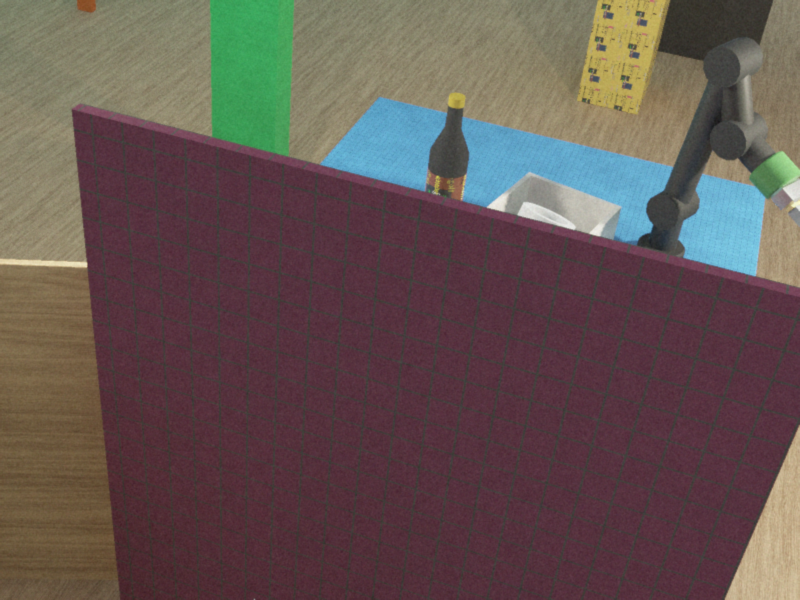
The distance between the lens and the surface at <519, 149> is two hundred forty-four centimetres.
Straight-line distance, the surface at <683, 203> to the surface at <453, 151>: forty-five centimetres.
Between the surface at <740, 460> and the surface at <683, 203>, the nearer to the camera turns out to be the surface at <740, 460>.
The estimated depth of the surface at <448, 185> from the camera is two hundred one centimetres.
